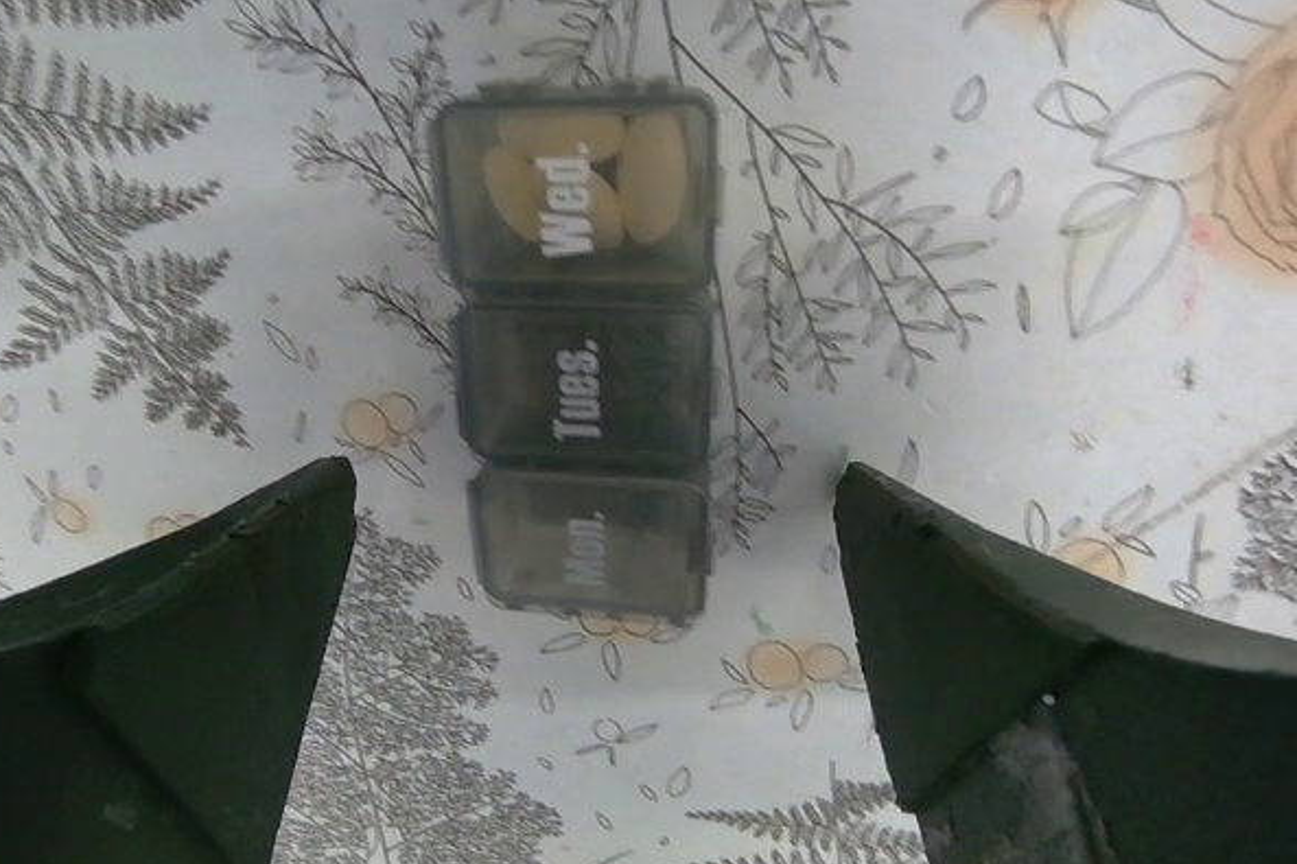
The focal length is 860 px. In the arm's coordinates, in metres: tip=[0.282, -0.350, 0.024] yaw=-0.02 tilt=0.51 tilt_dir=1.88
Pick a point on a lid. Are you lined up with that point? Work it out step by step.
Lid: pixel (565, 541)
Going straight down, the gripper lands at: (589, 483)
Gap right in the picture ≈ -0.002 m
Gap up in the picture ≈ -0.005 m
Picture right, in the arm's axes = (cos(yaw), sin(yaw)) = (cos(-0.02), sin(-0.02)) = (1.000, -0.020)
Picture up, in the arm's axes = (-sin(yaw), cos(yaw)) = (0.020, 1.000)
Move = gap right · picture right + gap up · picture up = -0.002 · (1.000, -0.020) + (-0.005) · (0.020, 1.000) = (-0.002, -0.005) m
Target = tip + move = (0.282, -0.350) + (-0.002, -0.005) = (0.280, -0.355) m
Distance to move = √((-0.002)² + (-0.005)²) = 0.005 m
Lined up (within 0.02 m)? 0.005 < 0.02, so yes
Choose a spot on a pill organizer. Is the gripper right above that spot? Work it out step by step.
Pill organizer: pixel (576, 191)
Going straight down, the gripper lands at: (589, 483)
Gap right in the picture ≈ 0.000 m
Gap up in the picture ≈ 0.053 m
Picture right, in the arm's axes = (cos(yaw), sin(yaw)) = (cos(-0.02), sin(-0.02)) = (1.000, -0.020)
Picture up, in the arm's axes = (-sin(yaw), cos(yaw)) = (0.020, 1.000)
Move = gap right · picture right + gap up · picture up = 0.000 · (1.000, -0.020) + 0.053 · (0.020, 1.000) = (0.001, 0.053) m
Target = tip + move = (0.282, -0.350) + (0.001, 0.053) = (0.283, -0.297) m
Distance to move = √(0.001² + 0.053²) = 0.053 m
Lined up (within 0.02 m)? 0.053 ≥ 0.02, so no
